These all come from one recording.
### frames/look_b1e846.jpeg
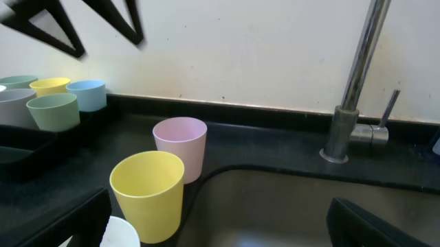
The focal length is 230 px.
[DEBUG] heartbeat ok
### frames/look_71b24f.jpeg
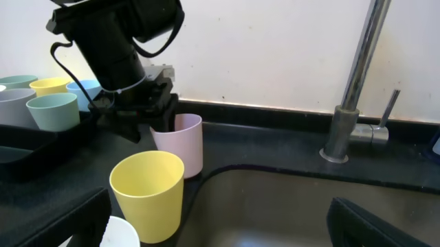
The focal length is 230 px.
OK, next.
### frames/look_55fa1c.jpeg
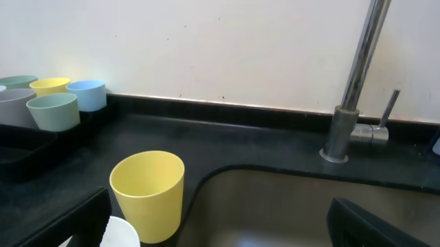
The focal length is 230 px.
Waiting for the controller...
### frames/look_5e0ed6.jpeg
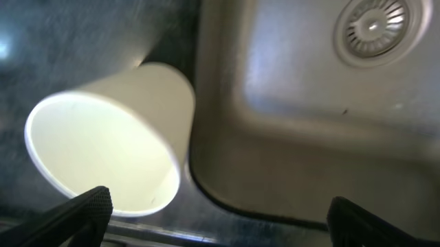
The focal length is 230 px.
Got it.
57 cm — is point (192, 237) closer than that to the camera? Yes
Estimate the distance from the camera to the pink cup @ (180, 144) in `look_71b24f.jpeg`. Around 30.7 cm
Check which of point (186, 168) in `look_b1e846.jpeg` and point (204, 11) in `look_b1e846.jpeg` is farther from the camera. Point (204, 11) in `look_b1e846.jpeg`
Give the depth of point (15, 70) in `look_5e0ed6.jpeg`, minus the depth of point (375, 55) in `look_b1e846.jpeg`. -23.8 cm
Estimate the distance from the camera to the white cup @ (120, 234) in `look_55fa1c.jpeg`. Around 17.9 cm
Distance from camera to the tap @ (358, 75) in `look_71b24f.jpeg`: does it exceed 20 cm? Yes
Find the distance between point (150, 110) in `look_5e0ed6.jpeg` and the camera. Around 10.4 cm
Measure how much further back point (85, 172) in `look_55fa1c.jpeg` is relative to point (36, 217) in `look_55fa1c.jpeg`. Around 8.5 cm
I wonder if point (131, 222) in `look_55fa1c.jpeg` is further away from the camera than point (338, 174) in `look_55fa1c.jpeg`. No
